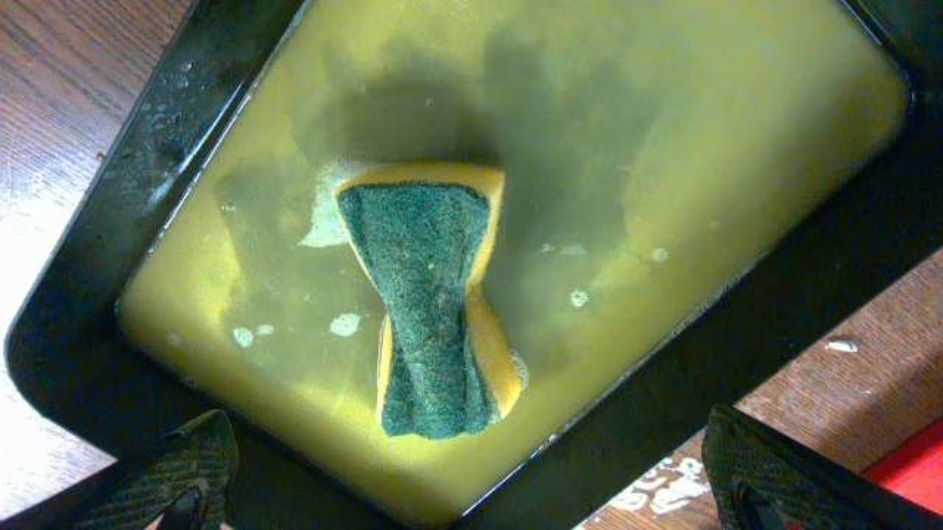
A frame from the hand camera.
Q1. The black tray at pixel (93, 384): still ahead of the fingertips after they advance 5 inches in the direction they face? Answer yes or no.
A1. no

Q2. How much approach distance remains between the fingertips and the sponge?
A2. 2.3 inches.

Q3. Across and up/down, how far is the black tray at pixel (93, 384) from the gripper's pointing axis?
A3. Move the gripper 5.4 inches left and 1.7 inches down.

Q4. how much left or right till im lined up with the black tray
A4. Roughly 5.4 inches left.

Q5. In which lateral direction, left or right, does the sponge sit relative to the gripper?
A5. Left!

